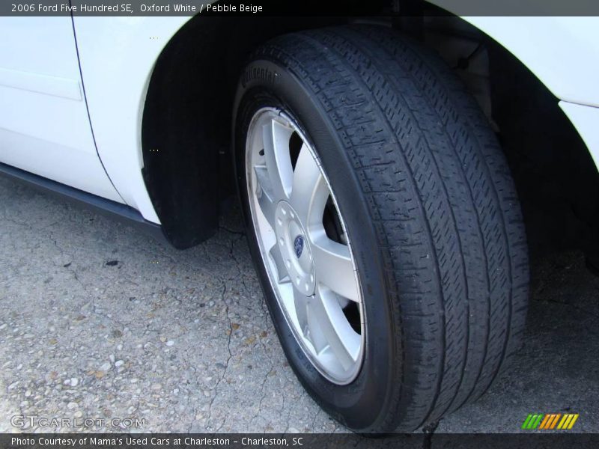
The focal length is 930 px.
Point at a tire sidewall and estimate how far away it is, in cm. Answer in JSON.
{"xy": [362, 239], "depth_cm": 139.1}
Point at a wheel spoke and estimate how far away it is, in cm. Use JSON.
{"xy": [278, 159], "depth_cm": 166.4}
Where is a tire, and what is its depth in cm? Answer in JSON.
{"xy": [398, 220], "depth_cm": 134.8}
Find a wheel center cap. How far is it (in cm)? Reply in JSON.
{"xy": [294, 248], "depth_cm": 168.5}
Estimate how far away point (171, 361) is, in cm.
184.3
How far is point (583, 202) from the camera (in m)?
1.461
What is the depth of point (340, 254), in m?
1.521
